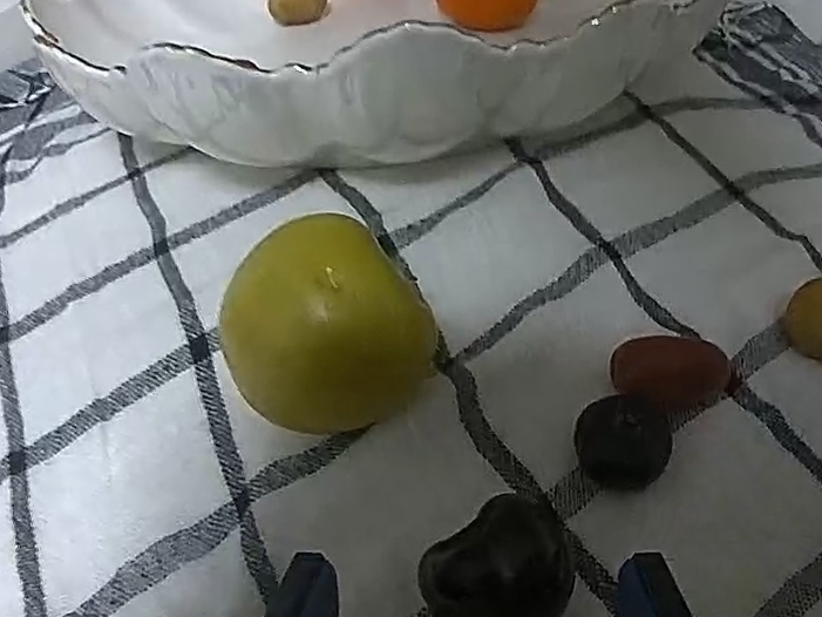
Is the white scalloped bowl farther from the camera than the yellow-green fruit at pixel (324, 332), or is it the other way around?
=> Looks like the white scalloped bowl.
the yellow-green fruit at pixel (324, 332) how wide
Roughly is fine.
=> Probably around 4 centimeters.
